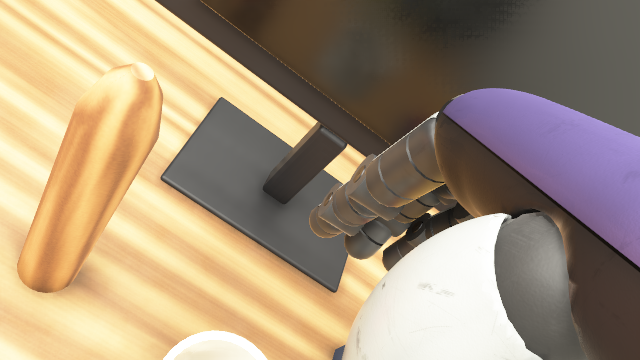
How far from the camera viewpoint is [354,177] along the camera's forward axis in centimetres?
29.0

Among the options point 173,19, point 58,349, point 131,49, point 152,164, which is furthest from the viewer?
point 173,19

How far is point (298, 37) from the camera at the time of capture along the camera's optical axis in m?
0.45

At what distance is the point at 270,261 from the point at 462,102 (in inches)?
16.46

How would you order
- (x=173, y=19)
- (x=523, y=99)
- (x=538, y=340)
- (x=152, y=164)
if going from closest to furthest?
(x=538, y=340) → (x=523, y=99) → (x=152, y=164) → (x=173, y=19)

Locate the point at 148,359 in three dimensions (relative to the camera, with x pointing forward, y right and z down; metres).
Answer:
(0.454, -0.151, 0.159)

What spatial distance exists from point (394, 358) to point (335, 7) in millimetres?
346

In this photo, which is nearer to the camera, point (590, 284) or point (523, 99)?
point (590, 284)

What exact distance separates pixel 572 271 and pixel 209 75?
0.62m

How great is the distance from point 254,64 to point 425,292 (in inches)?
15.72

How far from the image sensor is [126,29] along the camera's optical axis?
2.088 ft

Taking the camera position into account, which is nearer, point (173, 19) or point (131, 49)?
point (131, 49)

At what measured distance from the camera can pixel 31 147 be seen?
493 mm

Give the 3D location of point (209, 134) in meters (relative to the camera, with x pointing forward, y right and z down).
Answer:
(0.614, -0.132, -0.054)

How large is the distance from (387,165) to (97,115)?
0.15m

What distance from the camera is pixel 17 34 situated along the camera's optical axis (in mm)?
547

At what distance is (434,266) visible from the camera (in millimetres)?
131

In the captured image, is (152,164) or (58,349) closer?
(58,349)

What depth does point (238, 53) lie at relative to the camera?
0.49 m

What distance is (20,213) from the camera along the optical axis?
45.7 cm

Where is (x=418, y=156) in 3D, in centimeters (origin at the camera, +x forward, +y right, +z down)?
(23.1, 4.4, -1.1)

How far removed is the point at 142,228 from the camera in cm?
51.4

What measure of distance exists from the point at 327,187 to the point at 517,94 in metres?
0.51
